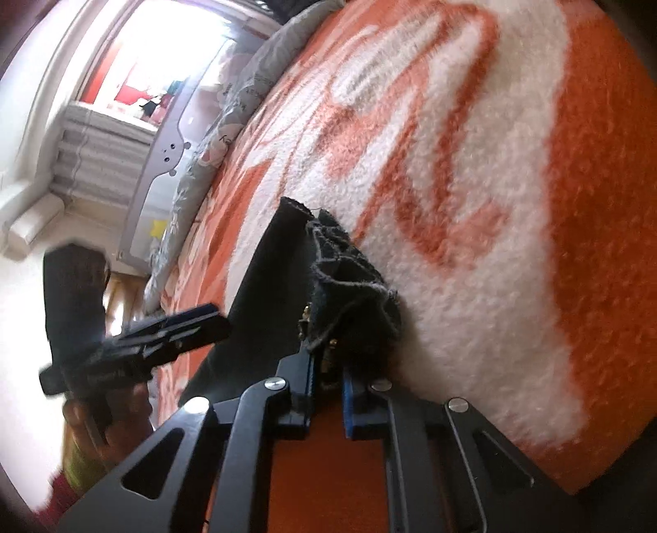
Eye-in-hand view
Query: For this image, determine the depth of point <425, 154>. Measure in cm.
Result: It's about 13.0 centimeters away.
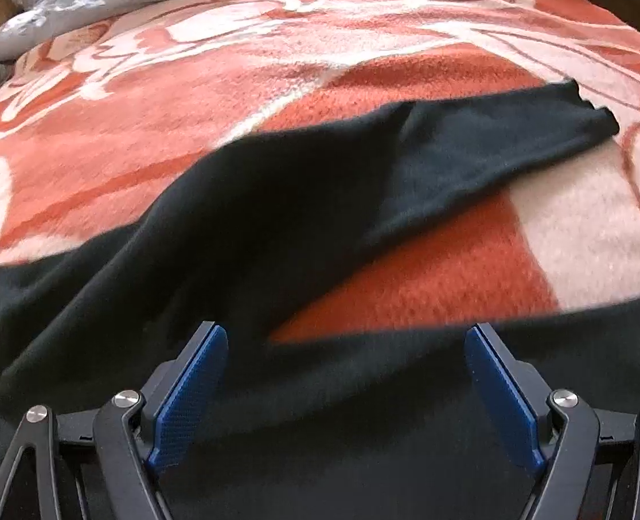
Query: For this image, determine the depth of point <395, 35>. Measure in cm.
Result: It's about 44.9 centimeters away.
